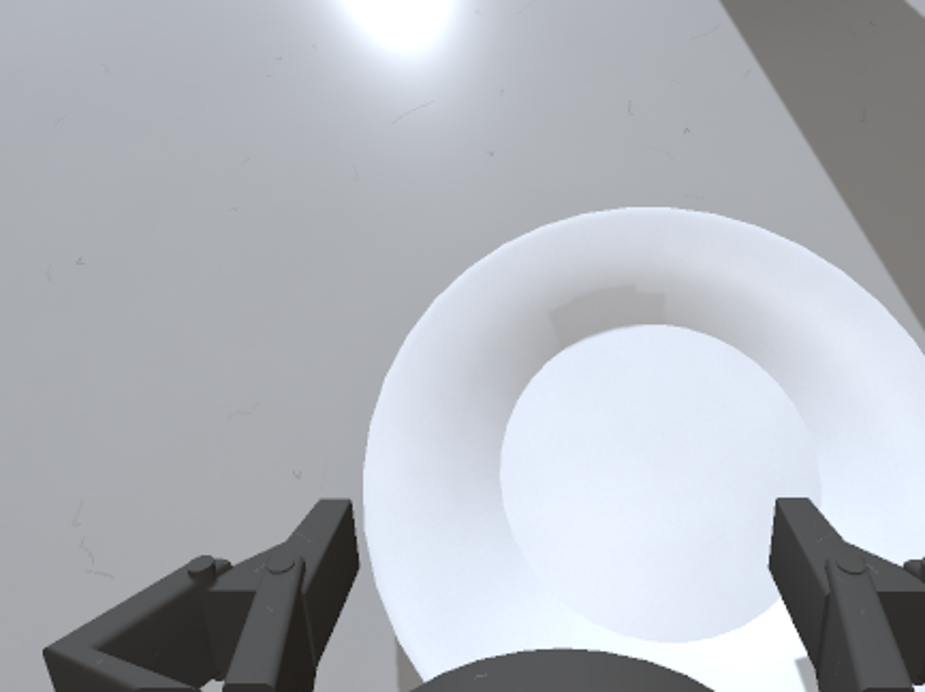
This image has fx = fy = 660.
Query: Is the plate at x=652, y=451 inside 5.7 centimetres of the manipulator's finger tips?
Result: Yes.
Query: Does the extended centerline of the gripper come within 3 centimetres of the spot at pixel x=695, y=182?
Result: No.
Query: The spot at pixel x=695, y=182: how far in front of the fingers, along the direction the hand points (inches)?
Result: Depth-wise, along the approach, the spot at pixel x=695, y=182 lies in front of the fingers by 4.0 inches.
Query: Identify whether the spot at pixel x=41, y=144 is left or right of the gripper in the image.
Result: The spot at pixel x=41, y=144 lies to the gripper's left.
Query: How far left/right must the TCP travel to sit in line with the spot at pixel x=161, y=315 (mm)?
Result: The arm's lateral step to align the jaws with the spot at pixel x=161, y=315 is 124 millimetres to the left.
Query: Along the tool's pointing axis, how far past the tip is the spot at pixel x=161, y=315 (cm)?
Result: For the fingertips to be even with the spot at pixel x=161, y=315, the arm must advance 6.6 centimetres.
